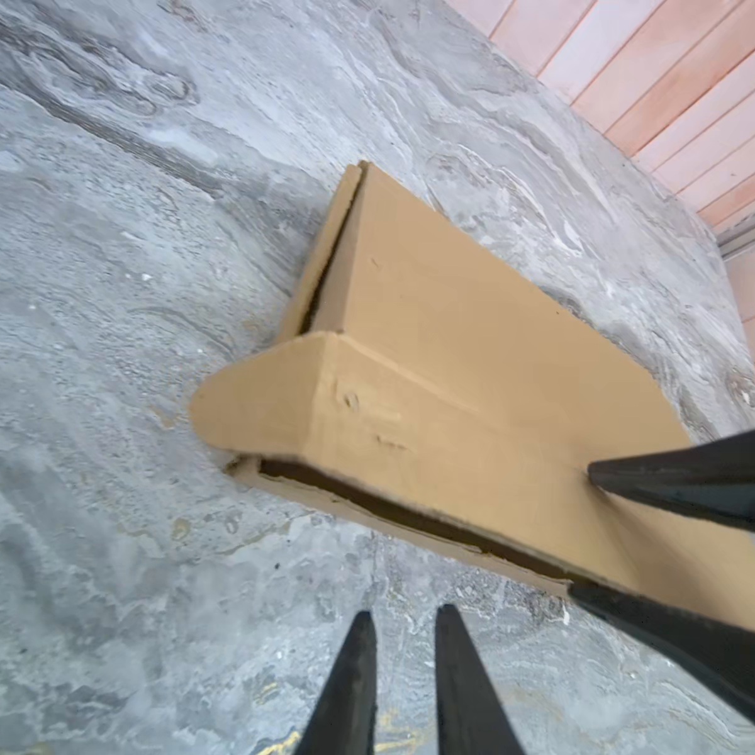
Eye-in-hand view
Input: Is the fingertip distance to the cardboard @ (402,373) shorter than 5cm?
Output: no
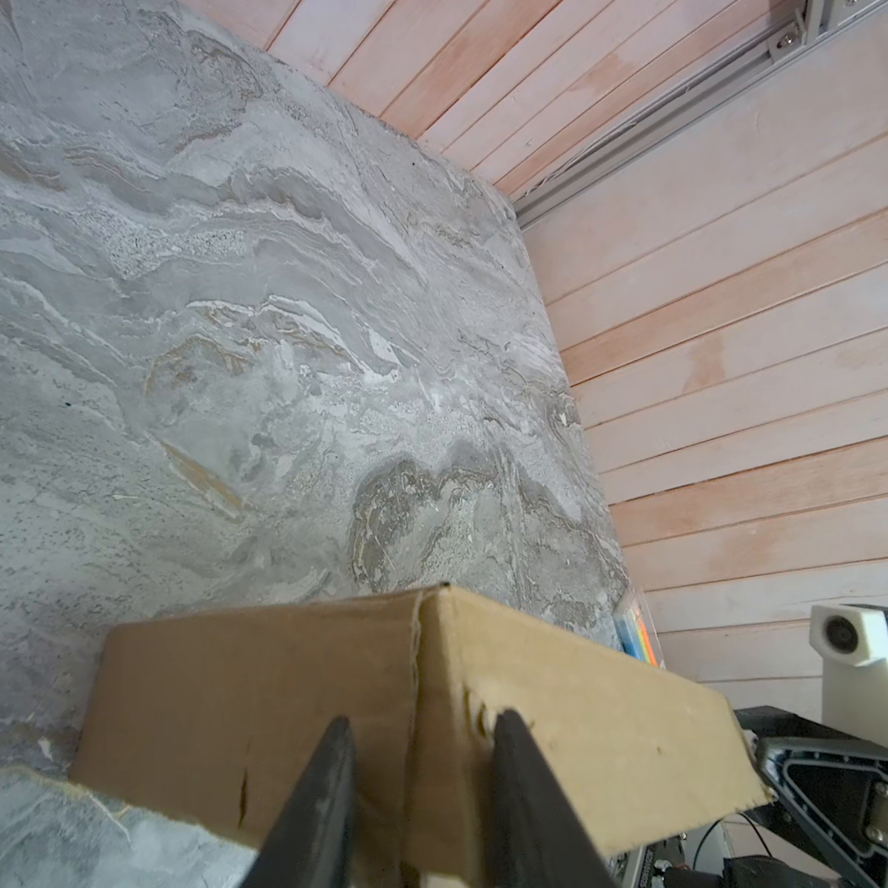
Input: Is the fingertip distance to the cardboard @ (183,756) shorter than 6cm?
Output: no
